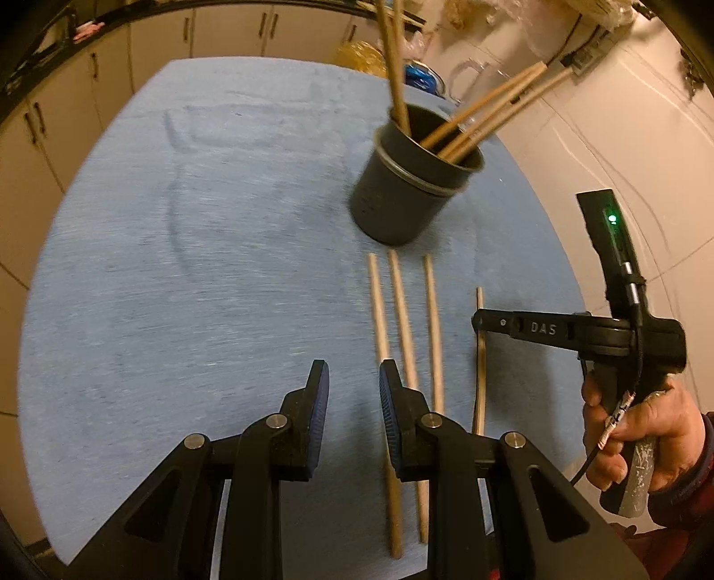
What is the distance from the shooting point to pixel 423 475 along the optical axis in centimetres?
6.2

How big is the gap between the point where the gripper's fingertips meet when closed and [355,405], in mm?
52

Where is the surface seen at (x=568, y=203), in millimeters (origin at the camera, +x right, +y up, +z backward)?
(478, 211, -449)

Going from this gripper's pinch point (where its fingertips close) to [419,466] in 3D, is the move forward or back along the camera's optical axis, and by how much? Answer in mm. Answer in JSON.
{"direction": "back", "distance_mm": 69}

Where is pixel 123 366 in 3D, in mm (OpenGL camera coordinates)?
(-148, -45, -125)

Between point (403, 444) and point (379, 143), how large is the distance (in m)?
0.179

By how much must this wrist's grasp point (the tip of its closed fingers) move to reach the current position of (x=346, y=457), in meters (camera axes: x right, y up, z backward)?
(-0.005, -0.067, -0.022)

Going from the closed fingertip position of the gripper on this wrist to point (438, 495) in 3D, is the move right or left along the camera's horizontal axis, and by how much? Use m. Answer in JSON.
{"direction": "right", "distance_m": 0.019}

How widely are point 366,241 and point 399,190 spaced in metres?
0.058

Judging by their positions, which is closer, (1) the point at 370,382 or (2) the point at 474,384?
(1) the point at 370,382

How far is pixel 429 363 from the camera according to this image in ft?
0.654

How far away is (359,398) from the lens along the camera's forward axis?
171 millimetres

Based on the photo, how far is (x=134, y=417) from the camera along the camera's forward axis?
11.5 cm

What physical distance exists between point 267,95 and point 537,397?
48.8cm

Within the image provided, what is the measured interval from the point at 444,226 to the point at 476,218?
0.065 m

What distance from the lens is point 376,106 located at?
13.61 inches

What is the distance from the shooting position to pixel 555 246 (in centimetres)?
36.5

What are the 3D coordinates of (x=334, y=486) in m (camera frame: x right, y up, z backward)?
(-0.013, -0.118, -0.142)

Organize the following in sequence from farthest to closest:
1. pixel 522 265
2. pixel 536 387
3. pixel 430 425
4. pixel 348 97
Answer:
1. pixel 348 97
2. pixel 522 265
3. pixel 536 387
4. pixel 430 425

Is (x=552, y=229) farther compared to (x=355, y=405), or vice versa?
(x=552, y=229)

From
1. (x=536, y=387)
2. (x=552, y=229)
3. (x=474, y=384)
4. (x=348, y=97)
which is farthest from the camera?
(x=552, y=229)

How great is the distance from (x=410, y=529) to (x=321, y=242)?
229 mm

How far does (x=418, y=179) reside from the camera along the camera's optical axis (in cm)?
16.7

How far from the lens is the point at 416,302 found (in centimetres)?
21.8

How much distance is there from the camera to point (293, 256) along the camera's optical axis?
0.650 feet

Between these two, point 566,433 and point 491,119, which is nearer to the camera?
point 491,119

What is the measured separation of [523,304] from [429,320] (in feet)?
0.466
